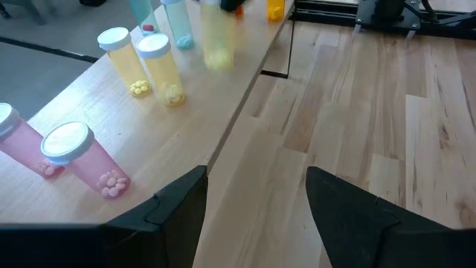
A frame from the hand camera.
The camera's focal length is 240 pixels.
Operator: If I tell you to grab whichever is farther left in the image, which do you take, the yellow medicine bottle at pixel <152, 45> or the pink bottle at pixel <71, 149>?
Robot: The pink bottle.
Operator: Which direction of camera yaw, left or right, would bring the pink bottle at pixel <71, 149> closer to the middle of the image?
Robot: Left.
